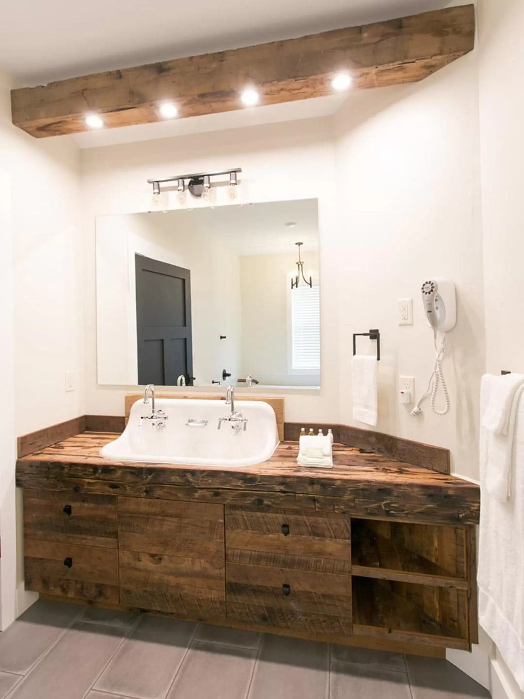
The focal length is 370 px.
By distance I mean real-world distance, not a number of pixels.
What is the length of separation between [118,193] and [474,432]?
2.26m

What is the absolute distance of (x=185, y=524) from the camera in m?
1.62

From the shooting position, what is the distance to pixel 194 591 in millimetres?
1615

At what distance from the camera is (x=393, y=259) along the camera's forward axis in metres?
1.69

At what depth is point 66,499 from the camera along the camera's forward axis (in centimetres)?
176

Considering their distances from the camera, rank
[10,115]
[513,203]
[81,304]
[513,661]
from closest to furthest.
[513,661] → [513,203] → [10,115] → [81,304]

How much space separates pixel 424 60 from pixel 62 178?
6.31 feet

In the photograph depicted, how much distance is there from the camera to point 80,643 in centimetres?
163

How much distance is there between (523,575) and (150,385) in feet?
5.88

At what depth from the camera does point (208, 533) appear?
5.24ft

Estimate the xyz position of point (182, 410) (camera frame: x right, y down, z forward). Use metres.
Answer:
(-0.45, 0.35, 2.08)

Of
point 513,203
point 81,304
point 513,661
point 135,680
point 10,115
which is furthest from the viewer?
point 81,304

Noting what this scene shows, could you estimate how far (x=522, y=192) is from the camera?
1166 millimetres

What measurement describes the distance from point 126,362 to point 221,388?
62 centimetres

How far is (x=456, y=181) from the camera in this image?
1456 mm

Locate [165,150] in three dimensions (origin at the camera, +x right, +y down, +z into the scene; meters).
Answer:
(-0.57, -1.16, 2.13)

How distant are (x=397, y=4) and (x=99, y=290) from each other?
2006mm

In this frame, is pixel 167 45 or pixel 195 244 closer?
pixel 167 45

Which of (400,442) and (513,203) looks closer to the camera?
(513,203)

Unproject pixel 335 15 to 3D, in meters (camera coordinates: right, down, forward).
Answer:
(0.30, -1.35, 1.48)

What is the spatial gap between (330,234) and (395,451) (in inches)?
45.1

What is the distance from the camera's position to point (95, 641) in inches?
64.6
